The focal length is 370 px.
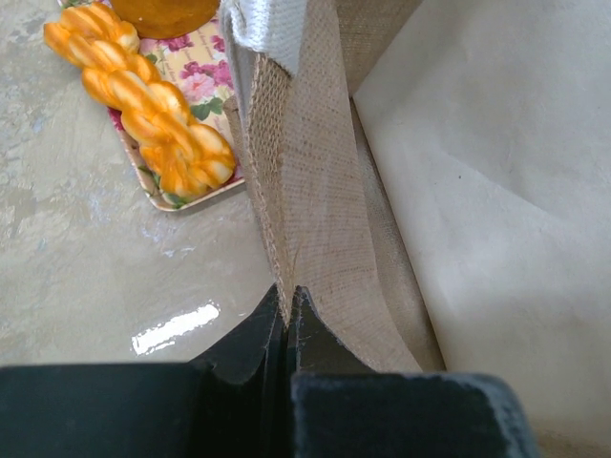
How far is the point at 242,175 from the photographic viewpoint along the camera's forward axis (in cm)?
34.4

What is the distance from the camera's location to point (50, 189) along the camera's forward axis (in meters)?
0.331

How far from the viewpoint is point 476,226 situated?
269 mm

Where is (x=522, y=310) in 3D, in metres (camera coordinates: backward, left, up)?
(-0.244, -0.140, -0.052)

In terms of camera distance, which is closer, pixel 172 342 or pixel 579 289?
pixel 579 289

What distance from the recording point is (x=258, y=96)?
114 mm

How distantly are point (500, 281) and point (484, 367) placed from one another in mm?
71

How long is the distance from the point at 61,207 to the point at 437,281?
0.334 meters

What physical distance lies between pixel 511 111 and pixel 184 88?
289 mm

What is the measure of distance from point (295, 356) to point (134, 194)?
1.006 ft

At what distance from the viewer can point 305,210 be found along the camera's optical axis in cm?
15.5

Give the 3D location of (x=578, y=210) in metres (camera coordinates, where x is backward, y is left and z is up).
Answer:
(-0.209, -0.151, 0.012)

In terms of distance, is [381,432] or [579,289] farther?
[579,289]

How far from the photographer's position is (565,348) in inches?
8.74

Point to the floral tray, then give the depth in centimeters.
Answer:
(205, 80), 36.5 centimeters

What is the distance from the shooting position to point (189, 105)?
1.173 feet

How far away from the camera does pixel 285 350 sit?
0.086 meters

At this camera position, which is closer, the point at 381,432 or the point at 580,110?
the point at 381,432
